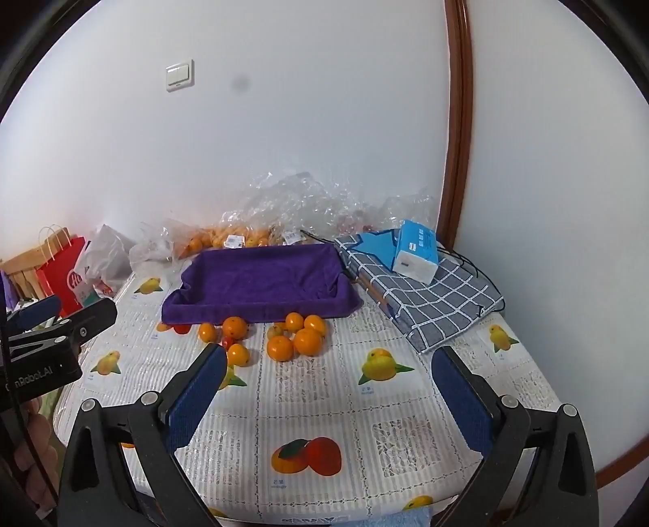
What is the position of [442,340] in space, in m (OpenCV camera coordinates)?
(0.180, 0.103, 0.362)

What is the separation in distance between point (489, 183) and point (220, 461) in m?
0.805

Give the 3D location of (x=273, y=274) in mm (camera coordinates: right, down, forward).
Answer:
(-121, -2, 534)

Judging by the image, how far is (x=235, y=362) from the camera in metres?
0.336

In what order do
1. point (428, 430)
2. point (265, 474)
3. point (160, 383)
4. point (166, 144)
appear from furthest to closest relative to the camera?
point (166, 144) → point (160, 383) → point (428, 430) → point (265, 474)

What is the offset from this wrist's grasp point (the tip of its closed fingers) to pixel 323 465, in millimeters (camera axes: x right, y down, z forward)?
(-9, 183, 98)

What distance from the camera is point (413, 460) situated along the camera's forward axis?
0.226 meters

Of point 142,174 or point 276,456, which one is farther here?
point 142,174

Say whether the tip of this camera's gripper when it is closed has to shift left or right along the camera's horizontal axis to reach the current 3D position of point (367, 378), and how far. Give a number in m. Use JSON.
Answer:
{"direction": "right", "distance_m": 0.053}

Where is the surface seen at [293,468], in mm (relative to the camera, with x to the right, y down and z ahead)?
(-41, 222, 223)

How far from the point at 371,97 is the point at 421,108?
6.05 inches

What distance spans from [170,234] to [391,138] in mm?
635

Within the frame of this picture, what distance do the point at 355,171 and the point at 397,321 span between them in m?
0.459

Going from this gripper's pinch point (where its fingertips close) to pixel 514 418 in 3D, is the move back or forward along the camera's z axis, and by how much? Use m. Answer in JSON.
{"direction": "back", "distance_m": 0.076}

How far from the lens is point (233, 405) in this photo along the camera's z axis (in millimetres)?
286

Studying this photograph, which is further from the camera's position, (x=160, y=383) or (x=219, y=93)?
(x=219, y=93)

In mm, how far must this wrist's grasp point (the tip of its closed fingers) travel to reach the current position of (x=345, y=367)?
243

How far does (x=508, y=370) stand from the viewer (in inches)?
12.45

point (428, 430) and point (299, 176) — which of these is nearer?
point (428, 430)

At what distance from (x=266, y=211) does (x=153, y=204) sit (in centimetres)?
38.9

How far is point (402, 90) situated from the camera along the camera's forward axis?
53.7 cm

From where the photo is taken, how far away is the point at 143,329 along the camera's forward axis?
38.5 centimetres

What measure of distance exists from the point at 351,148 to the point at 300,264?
0.358m

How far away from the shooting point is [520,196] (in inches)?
17.36

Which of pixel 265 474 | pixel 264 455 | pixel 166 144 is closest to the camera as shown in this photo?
pixel 265 474

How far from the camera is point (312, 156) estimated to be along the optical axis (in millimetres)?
632

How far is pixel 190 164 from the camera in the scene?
588 millimetres
